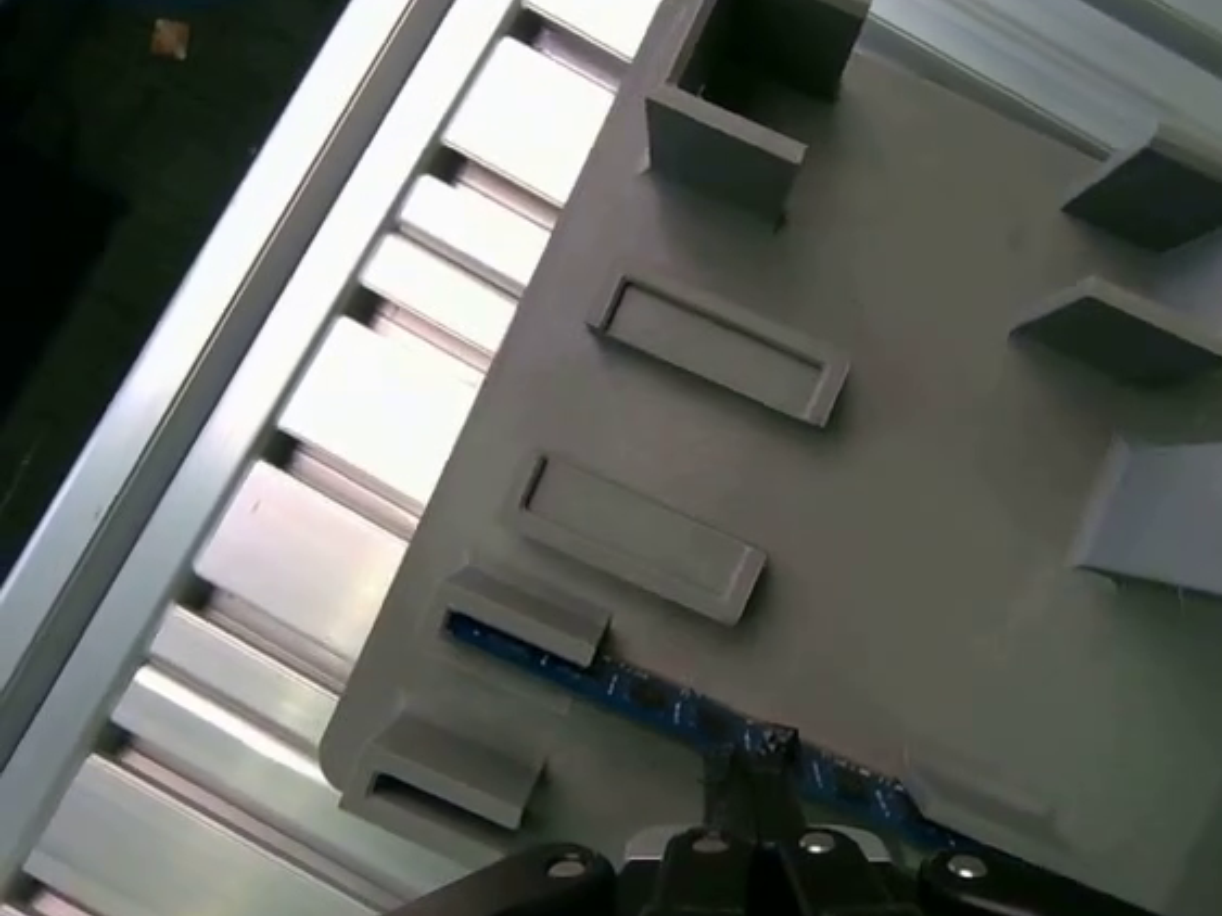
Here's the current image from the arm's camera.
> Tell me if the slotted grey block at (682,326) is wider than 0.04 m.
no
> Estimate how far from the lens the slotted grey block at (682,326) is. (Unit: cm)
19.1
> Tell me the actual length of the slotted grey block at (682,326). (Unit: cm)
5.6
